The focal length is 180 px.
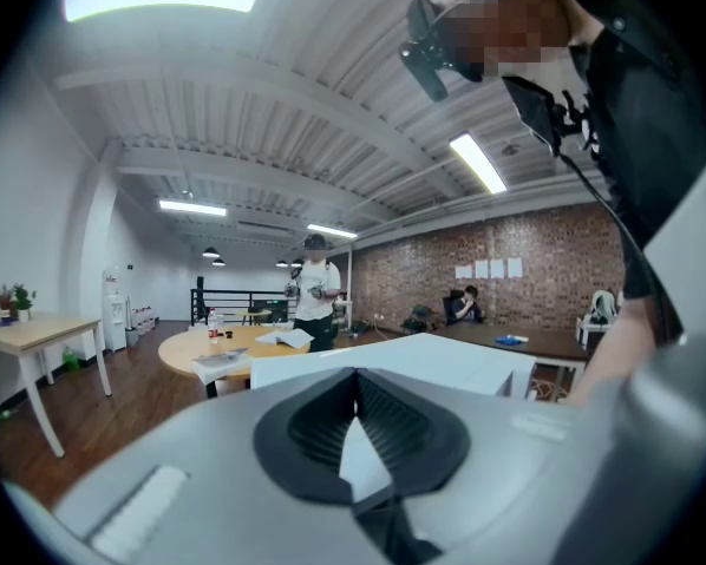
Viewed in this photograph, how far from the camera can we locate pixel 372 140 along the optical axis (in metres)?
1.524

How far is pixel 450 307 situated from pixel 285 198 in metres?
3.621

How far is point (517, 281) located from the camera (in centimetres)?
212.4

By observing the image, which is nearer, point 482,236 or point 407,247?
point 482,236

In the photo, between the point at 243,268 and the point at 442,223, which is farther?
the point at 243,268

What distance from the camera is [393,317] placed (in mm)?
4063

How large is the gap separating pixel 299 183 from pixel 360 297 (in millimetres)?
3384

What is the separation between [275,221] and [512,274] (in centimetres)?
489.1

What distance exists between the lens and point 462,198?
2.396m

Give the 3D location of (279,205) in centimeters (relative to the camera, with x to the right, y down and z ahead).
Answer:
(-162.3, -169.5, 359.7)

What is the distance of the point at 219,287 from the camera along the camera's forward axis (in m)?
4.295

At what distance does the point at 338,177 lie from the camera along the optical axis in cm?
264.6

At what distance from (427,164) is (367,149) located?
801 mm

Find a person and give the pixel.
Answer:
(316, 296)

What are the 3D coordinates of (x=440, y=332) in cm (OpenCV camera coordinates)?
(74.4, 42.1, 139.9)

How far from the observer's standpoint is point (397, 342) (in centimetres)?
41.3

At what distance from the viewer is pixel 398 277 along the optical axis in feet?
13.199
